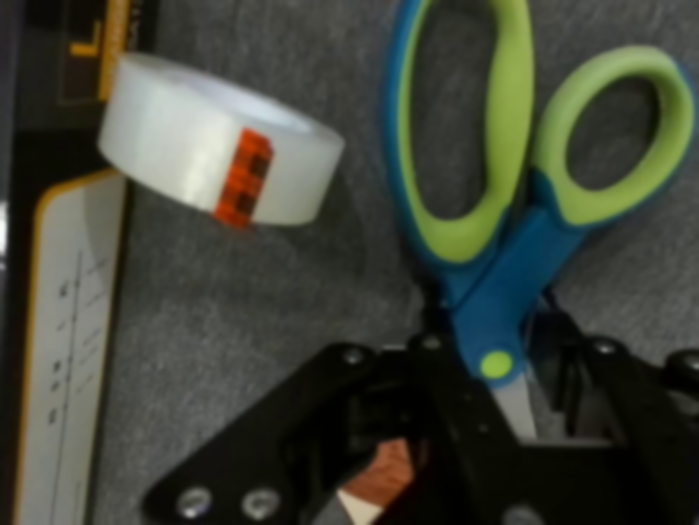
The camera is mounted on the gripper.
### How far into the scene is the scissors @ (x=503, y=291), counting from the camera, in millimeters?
156

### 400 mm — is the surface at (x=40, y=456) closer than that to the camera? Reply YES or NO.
YES

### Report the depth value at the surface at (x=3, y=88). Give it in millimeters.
107

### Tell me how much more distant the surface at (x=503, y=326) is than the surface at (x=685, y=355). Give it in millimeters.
43

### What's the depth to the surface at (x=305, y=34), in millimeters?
147

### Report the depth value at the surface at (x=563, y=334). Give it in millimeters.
135

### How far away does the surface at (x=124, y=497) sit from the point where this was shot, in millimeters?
207

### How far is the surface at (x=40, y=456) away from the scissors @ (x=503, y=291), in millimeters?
138

